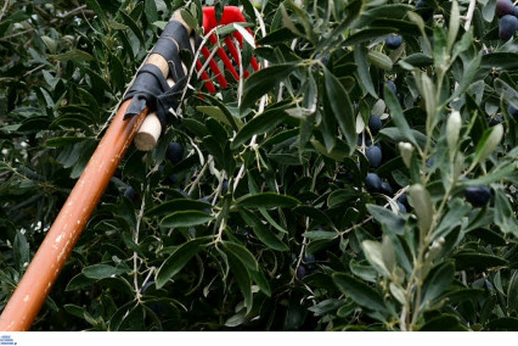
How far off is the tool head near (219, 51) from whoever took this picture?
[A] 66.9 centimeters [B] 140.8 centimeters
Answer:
B
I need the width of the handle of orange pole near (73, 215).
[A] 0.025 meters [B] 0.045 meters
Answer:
A
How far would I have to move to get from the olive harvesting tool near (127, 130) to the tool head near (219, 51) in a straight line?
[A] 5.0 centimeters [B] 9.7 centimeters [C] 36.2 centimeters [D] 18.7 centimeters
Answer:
D
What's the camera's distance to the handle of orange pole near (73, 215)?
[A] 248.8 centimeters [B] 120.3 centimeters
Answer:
B
